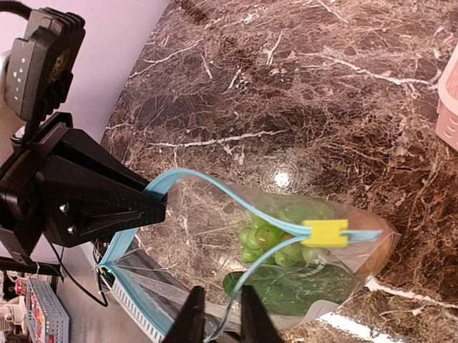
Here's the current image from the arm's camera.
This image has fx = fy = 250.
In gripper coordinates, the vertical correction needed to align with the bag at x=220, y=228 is 11cm down.
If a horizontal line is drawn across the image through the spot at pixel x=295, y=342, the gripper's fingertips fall above it.
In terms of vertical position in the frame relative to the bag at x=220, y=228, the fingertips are further down.
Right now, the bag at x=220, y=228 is 22cm from the gripper tips.
